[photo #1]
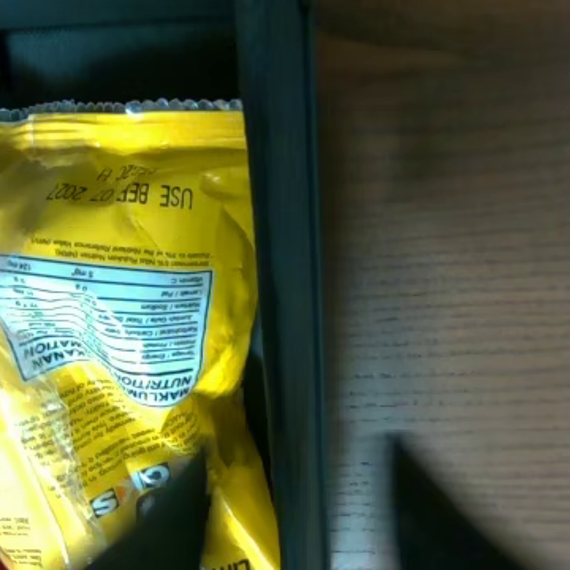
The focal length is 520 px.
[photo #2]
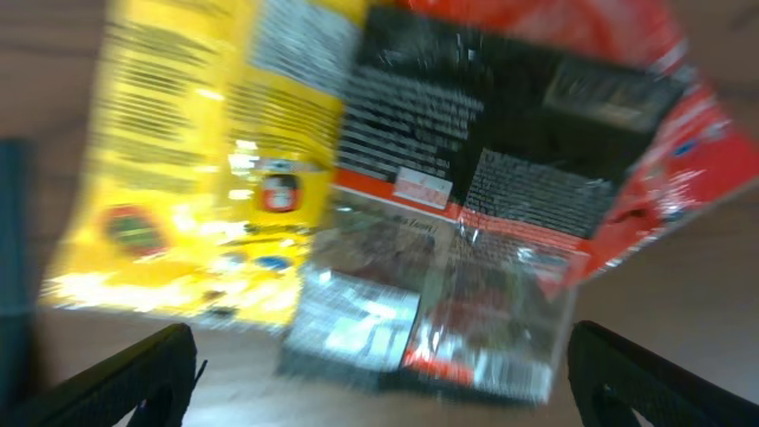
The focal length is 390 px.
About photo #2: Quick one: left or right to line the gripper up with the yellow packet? Left
